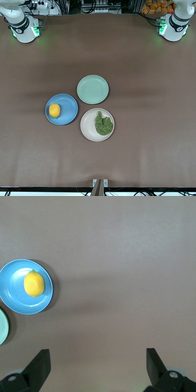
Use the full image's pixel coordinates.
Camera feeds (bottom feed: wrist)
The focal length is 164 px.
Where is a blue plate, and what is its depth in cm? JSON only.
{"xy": [13, 297], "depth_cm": 59.6}
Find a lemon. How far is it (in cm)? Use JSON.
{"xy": [33, 283], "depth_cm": 52.4}
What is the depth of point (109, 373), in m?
0.663
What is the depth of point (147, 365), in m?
0.146
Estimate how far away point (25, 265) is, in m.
0.572
